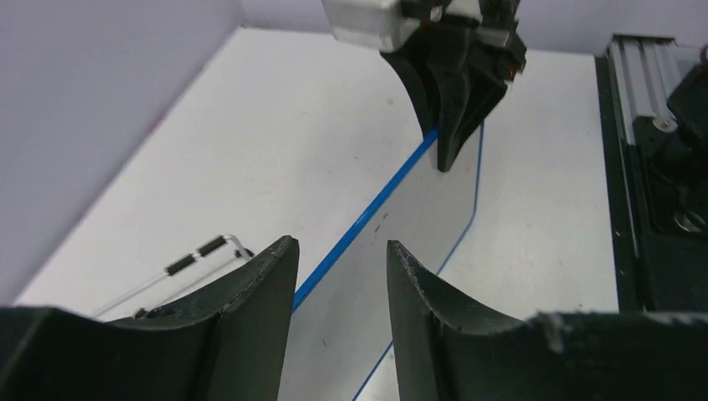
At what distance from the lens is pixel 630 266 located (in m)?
0.41

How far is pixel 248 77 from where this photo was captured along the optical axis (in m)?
0.68

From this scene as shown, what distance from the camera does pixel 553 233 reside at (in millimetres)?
438

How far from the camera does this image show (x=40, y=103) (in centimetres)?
45.3

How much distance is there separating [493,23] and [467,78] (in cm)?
3.1

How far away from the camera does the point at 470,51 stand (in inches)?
7.92

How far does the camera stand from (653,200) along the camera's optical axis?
0.44 meters

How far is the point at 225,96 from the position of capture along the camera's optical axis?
652 mm

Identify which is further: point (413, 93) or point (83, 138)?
point (83, 138)

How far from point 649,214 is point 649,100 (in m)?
0.22

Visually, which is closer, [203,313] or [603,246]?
[203,313]

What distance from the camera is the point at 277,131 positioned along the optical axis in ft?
1.93

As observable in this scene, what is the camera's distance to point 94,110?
52.5 cm

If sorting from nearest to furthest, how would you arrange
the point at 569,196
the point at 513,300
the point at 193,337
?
the point at 193,337 → the point at 513,300 → the point at 569,196

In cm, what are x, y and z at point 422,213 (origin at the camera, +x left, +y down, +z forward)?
(-5.6, 0.7, 29.2)

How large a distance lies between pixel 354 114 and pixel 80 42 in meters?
0.39

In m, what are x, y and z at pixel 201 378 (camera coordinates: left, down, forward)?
(0.028, 0.032, 0.066)

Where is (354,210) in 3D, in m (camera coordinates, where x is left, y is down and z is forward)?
(-0.003, 0.008, 0.487)

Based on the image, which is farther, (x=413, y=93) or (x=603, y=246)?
(x=603, y=246)

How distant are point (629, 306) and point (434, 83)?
0.34 metres

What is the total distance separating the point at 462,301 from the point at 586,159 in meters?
0.51

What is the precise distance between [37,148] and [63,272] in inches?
6.53

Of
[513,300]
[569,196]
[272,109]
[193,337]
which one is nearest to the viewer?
[193,337]
